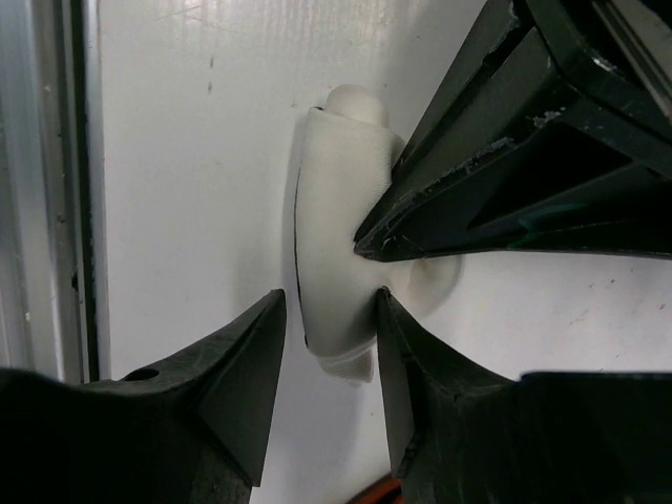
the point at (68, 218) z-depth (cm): 14.2
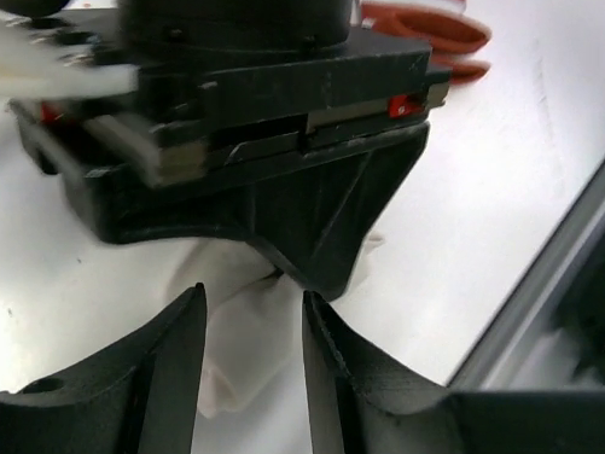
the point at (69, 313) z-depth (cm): 16.8
